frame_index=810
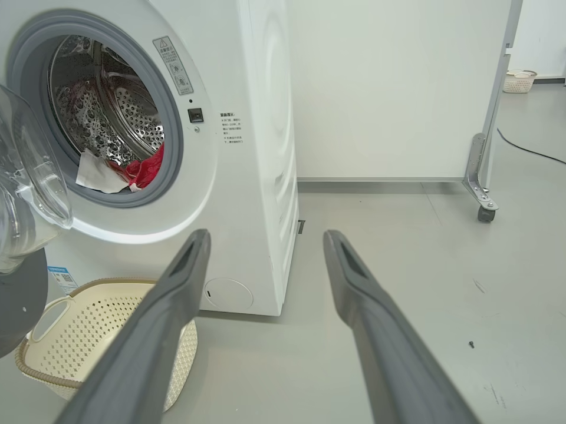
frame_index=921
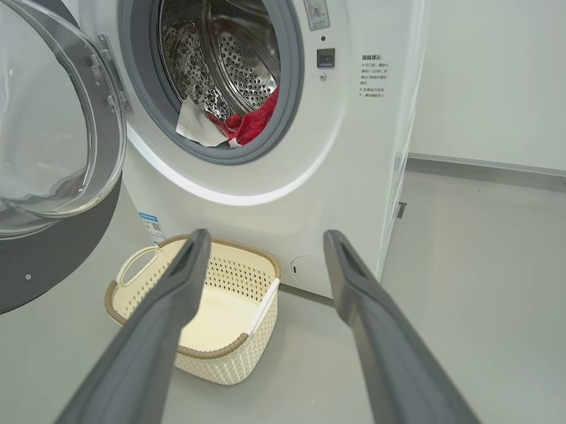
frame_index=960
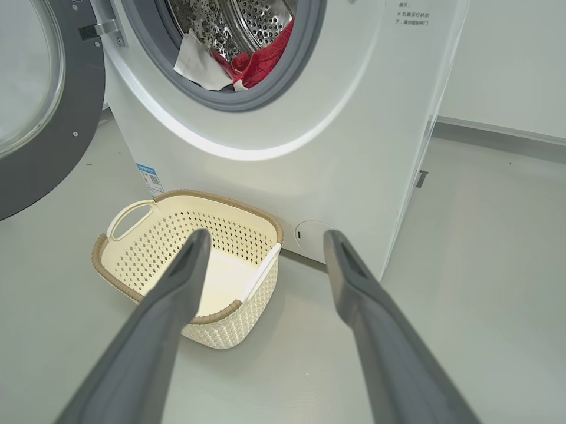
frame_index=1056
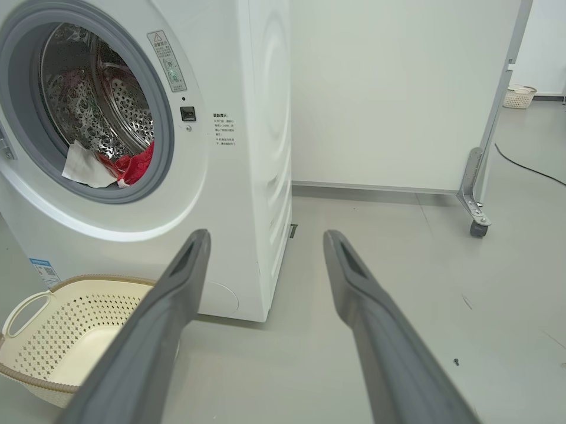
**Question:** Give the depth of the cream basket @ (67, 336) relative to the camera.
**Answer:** 52.7 centimetres

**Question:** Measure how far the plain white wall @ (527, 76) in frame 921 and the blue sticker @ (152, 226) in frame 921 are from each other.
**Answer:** 96.1 centimetres

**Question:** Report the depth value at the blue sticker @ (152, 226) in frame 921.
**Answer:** 67.9 centimetres

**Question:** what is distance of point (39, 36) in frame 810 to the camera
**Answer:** 38.8 centimetres

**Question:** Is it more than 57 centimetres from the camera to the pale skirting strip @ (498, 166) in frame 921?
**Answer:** yes

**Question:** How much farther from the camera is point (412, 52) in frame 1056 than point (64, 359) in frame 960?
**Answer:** 41.8 centimetres

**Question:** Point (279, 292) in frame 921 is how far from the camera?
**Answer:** 61.2 centimetres

